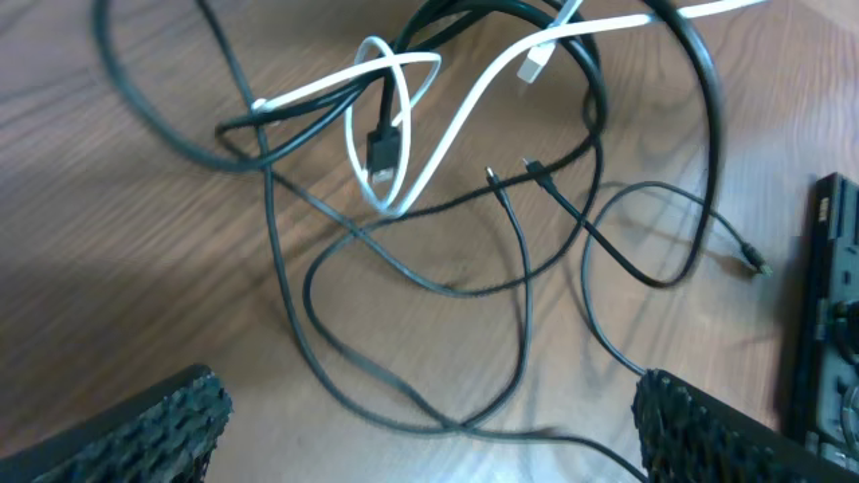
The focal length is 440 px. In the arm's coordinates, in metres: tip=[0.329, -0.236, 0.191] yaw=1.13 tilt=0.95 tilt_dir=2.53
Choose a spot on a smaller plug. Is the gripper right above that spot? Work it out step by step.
Smaller plug: pixel (753, 255)
Going straight down, the gripper lands at: (356, 438)
Error right in the picture ≈ 0.352 m
Error up in the picture ≈ 0.161 m
Picture right, in the arm's axes = (cos(yaw), sin(yaw)) = (cos(1.13), sin(1.13)) = (0.427, 0.904)
Picture up, in the arm's axes = (-sin(yaw), cos(yaw)) = (-0.904, 0.427)
Move = error right * picture right + error up * picture up = 0.352 * (0.427, 0.904) + 0.161 * (-0.904, 0.427) = (0.005, 0.387) m
Goal = tip + move = (0.329, -0.236) + (0.005, 0.387) = (0.334, 0.151) m
Distance to move = sqrt(0.005^2 + 0.387^2) = 0.387 m
Lined up (within 0.02 m)? 0.387 >= 0.02, so no
